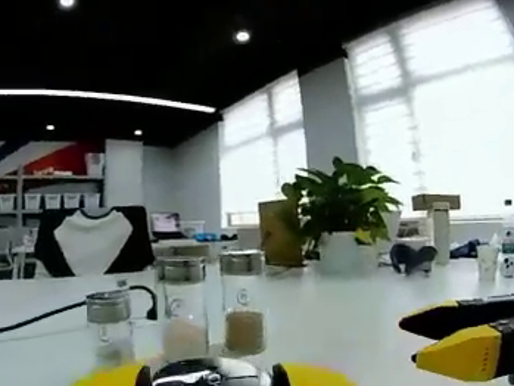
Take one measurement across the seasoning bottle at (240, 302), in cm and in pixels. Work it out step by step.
Real size ≈ 4.7 cm
Edges: (223, 303), (263, 301)
Size in the image = √((263 − 223)² + (303 − 301)²) = 40 px
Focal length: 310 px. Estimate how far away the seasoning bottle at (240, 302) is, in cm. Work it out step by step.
Distance from the camera = focal length × real size ÷ size in the image = 310 × 4.7 ÷ 40 = 36.4 cm
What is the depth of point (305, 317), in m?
0.491
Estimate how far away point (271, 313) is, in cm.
53.2
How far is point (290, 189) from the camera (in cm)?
102.4
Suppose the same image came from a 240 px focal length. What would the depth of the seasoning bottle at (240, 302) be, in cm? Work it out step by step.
Distance from the camera = focal length × real size ÷ size in the image = 240 × 4.7 ÷ 40 = 28.2 cm
